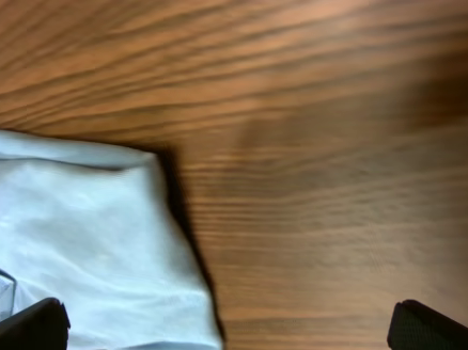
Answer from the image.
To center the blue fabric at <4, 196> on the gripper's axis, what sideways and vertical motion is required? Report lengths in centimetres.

14.5 cm to the left and 2.5 cm down

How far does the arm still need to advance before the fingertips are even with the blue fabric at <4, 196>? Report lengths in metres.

Approx. 0.127 m

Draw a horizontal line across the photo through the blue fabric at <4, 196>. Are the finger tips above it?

No

